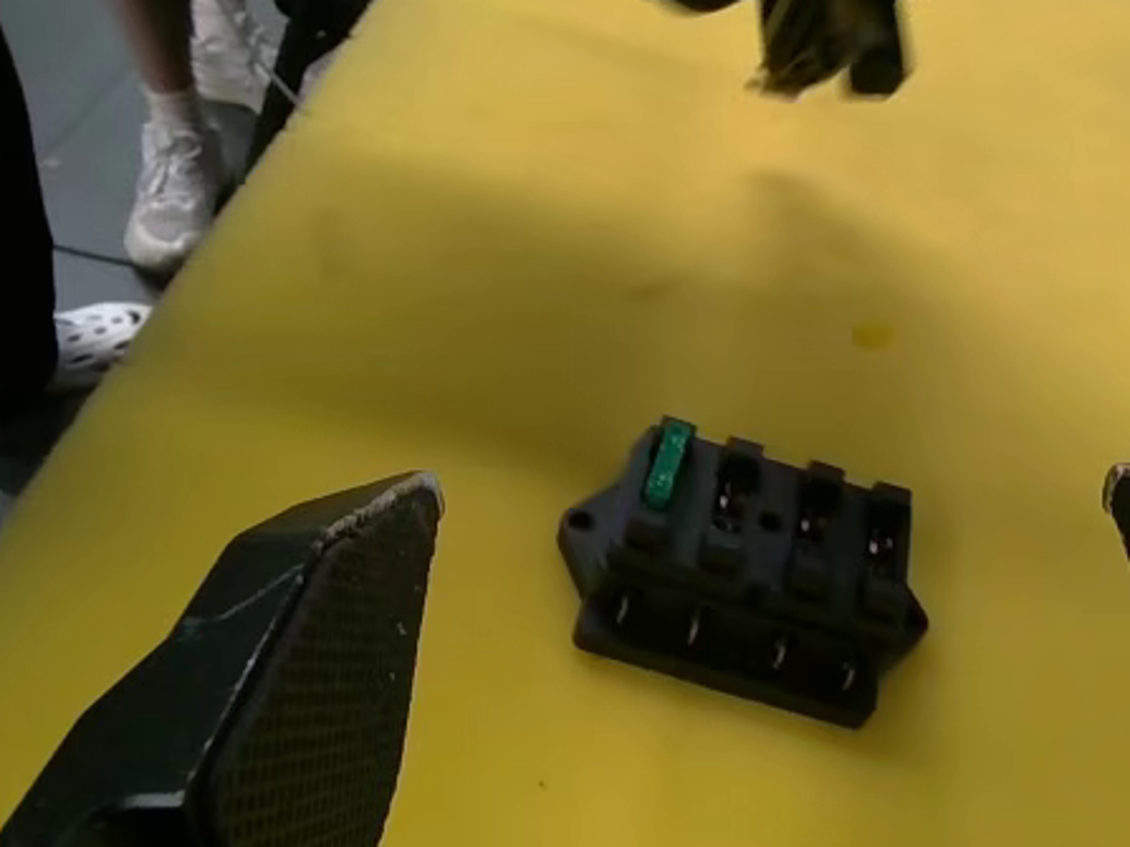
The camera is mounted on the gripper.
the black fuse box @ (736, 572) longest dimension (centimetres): 8
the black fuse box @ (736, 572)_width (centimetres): 5
